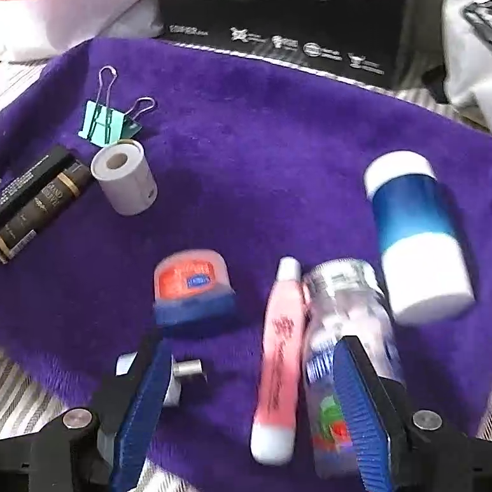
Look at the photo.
If the wrist camera were aimed at the pink tube, which way should it pan to aim at the blue-and-white bottle located at column 416, row 237, left or right? right
If the image were rotated 90 degrees clockwise, would the pink tube be above or below the blue-and-white bottle located at column 416, row 237? above
Reading the photo row by row from the top, which of the blue-and-white bottle located at column 416, row 237 or the pink tube would you reach first? the blue-and-white bottle
